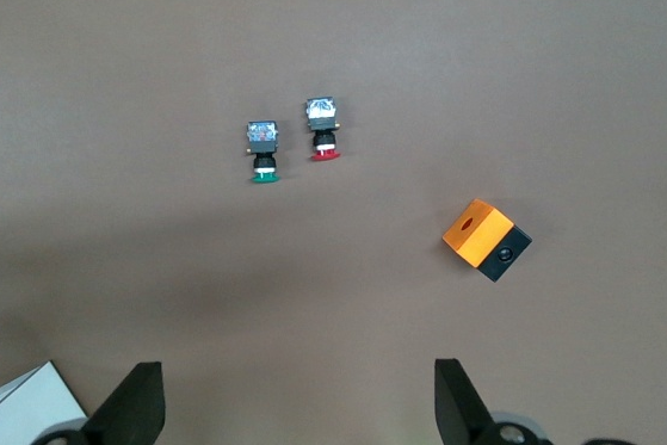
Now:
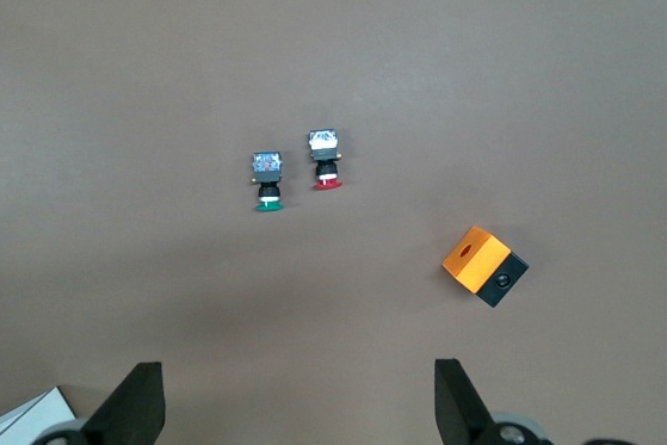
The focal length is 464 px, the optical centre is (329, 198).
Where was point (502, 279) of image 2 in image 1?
[505, 253]
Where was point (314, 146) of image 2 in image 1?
[311, 115]
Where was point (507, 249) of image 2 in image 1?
[510, 223]
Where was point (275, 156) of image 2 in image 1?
[270, 126]
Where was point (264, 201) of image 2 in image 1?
[259, 172]
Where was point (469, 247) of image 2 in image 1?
[471, 220]
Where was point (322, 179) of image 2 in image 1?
[320, 150]
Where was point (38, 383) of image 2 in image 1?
[31, 358]
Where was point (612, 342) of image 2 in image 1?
[614, 317]
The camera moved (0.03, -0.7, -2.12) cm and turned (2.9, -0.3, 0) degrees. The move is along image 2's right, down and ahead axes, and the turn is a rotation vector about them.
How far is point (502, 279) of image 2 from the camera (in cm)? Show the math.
Same point in image 1: (505, 253)
Lens distortion: small
Without the rotation = (505, 253) rotated by (-2.9, 0.3, 0) degrees = (509, 277)
Shift in x = 509 - 502 = 7 px, too small to triangulate
Depth by eye ≈ 58.4 cm
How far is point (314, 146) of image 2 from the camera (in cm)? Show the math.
Same point in image 1: (311, 115)
Lens distortion: small
Without the rotation = (311, 115) rotated by (-2.9, 0.3, 0) degrees = (314, 139)
Shift in y = 139 - 146 = -7 px, too small to triangulate
Depth by eye ≈ 61.3 cm
